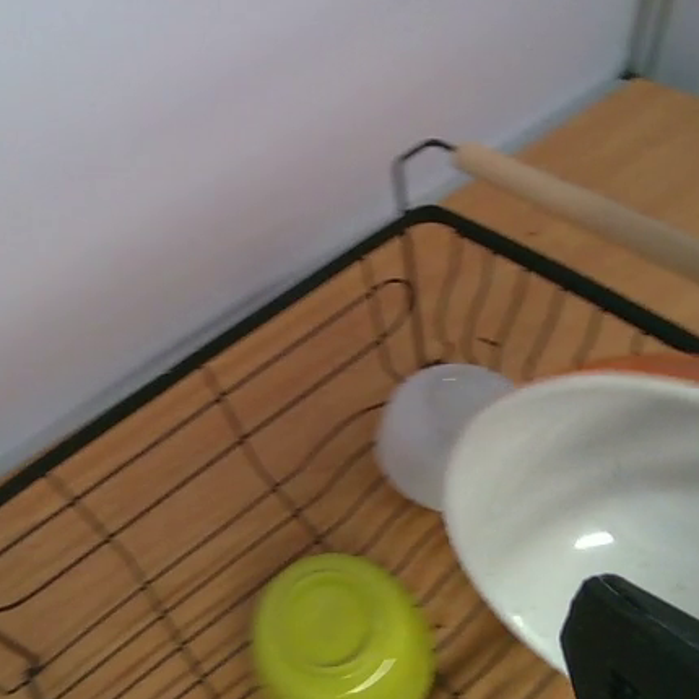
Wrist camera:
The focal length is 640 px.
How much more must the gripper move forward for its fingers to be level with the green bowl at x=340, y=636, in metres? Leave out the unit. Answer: 0.187
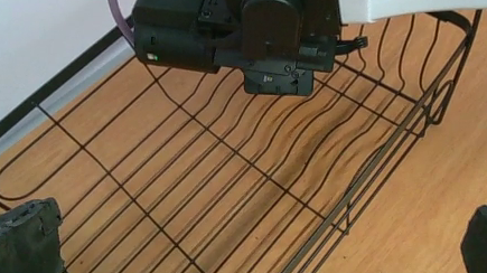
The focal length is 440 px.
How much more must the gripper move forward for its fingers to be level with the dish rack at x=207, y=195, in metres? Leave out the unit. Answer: 0.316
